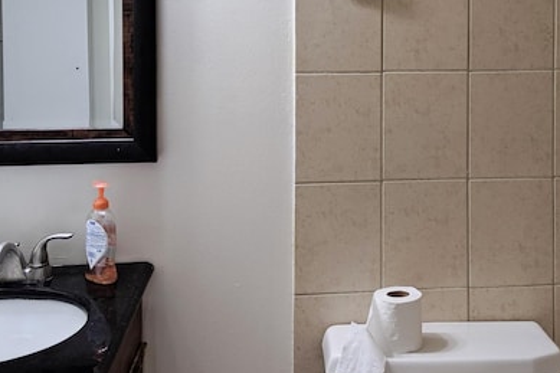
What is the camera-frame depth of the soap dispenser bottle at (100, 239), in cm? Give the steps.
Opposite edges: (101, 182), (100, 285)
Actual span parallel to the image plane ≈ 20.3 cm
Apparent span = √((101 - 100)² + (285 - 182)²) = 103 px
Focal length ≈ 760 px
Distance from the camera = focal length × actual span / apparent span = 760 × 20.3 / 103 = 149.8 cm
